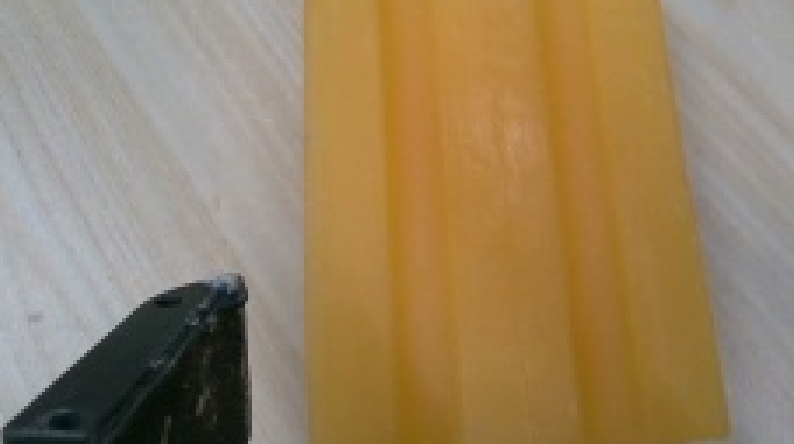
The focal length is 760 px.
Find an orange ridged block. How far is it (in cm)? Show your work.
Pixel: (505, 166)
Edge pixels: (305, 201), (685, 177)
Size in the image = sqrt((685 - 305)^2 + (201 - 177)^2) = 381 px
True size ≈ 7.0 cm
Depth = focal length * true size / size in the image = 760 * 7.0 / 381 = 14.0 cm
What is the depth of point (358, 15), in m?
0.147
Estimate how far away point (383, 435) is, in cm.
12.8
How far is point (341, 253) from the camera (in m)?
0.135
